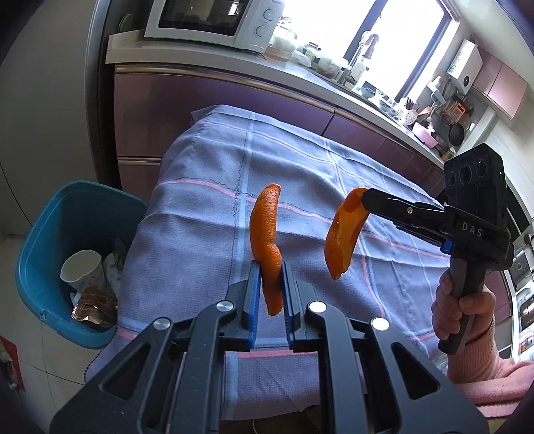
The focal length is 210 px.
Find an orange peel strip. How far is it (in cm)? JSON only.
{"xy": [266, 252], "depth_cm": 12.0}
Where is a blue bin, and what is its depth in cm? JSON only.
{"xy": [99, 208], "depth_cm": 23.1}
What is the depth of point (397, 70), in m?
1.160
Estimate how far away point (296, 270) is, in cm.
19.4
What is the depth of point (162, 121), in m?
0.514
